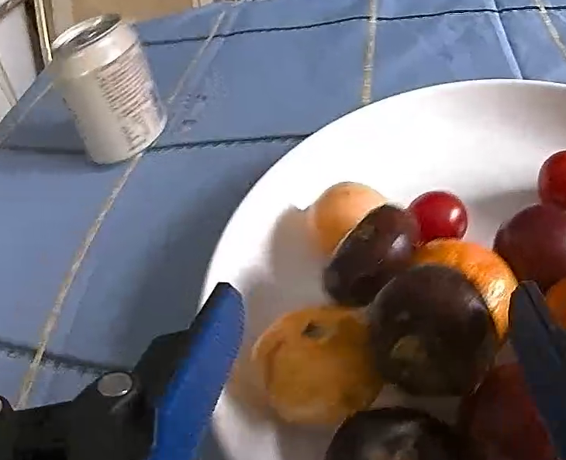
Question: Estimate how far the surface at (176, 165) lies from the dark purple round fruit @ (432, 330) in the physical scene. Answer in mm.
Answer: 221 millimetres

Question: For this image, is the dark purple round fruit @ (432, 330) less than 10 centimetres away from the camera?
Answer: No

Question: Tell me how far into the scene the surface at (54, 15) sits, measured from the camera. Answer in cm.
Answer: 118.7 centimetres

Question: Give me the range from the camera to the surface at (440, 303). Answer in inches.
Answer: 5.0 inches

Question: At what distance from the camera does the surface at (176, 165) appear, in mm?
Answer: 304 millimetres

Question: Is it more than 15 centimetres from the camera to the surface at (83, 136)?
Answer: Yes

